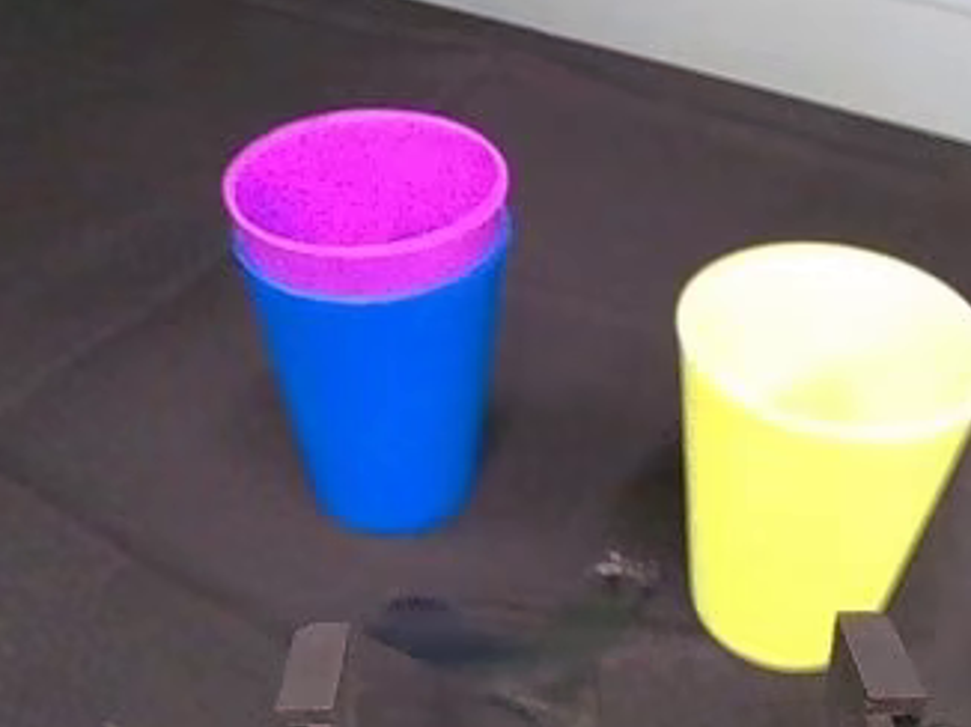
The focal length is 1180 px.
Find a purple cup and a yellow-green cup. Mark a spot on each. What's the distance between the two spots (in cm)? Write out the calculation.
Purple cup: pixel (349, 201), depth ≈ 29.6 cm
Yellow-green cup: pixel (841, 373), depth ≈ 27.2 cm
Gap across the image ≈ 12.5 cm
Depth gap = 29.6 - 27.2 = 2.4 cm
Total distance = sqrt(gap across the image^2 + depth gap^2) = sqrt(12.5^2 + 2.4^2) = 12.7 cm
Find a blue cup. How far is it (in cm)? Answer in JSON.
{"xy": [382, 379], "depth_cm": 26.2}
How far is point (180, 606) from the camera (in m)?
0.283
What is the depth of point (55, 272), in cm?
39.9
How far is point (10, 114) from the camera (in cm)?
49.5
